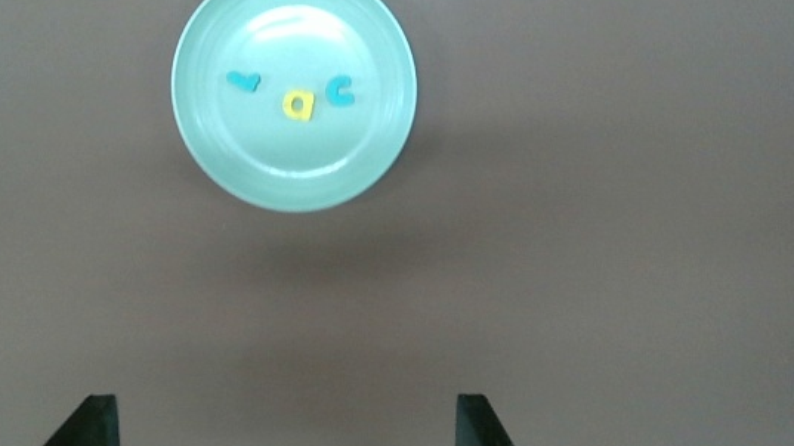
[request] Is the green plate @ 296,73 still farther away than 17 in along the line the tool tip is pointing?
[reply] no
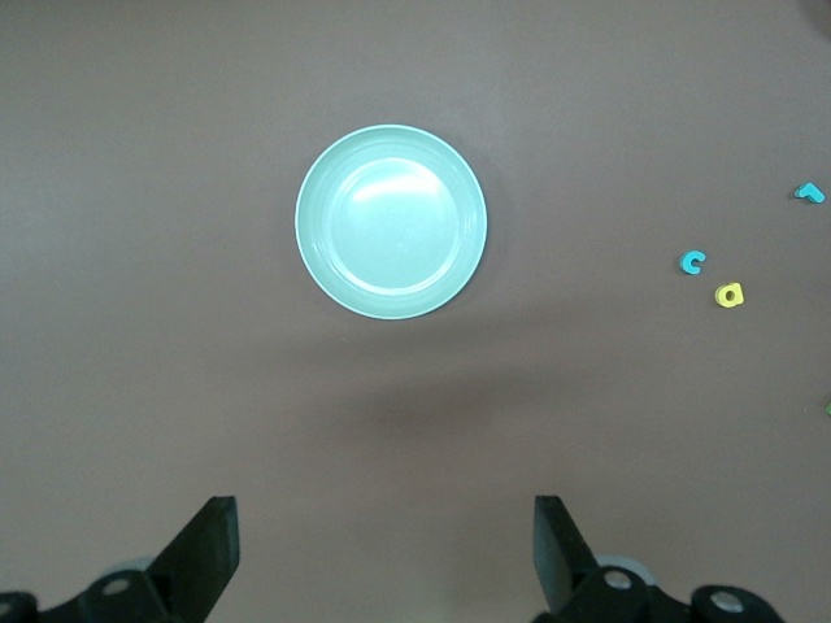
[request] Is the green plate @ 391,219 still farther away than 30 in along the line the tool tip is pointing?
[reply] no
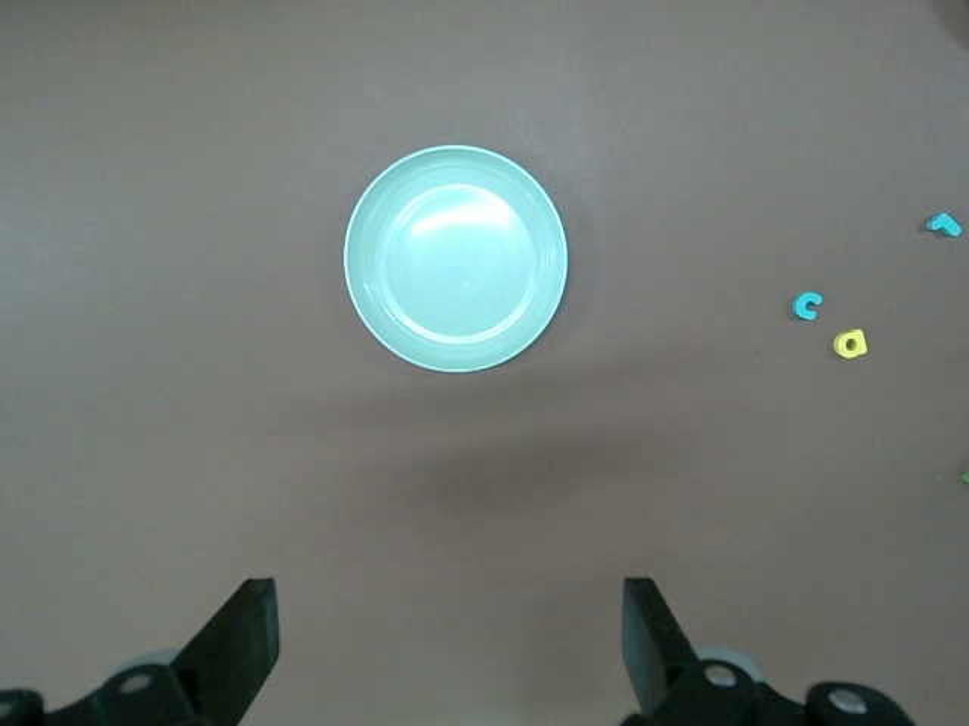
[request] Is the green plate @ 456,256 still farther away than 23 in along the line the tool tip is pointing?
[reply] no
